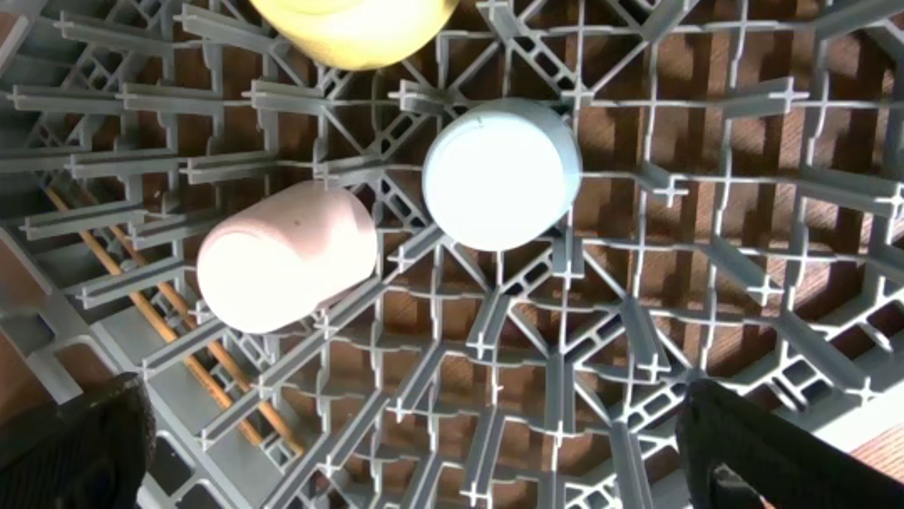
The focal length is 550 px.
If a curtain were drawn across the photo starting from the left edge, would the pink cup be hidden before the centre is?
(A) yes
(B) no
Answer:
(A)
Which direction, right or left, in the camera's frame, would you tell someone to slide the pink cup so it sits level with the gripper side to side?
(A) right
(B) left
Answer:
(A)
